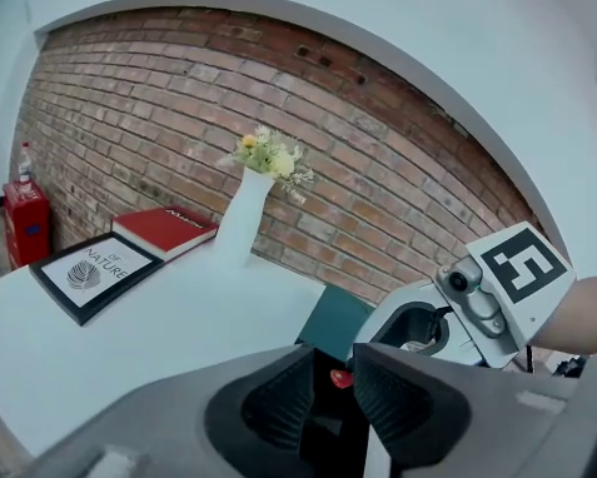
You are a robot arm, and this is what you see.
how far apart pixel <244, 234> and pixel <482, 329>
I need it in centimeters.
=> 46.1cm
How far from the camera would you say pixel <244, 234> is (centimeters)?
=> 45.9cm
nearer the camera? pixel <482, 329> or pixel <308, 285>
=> pixel <482, 329>
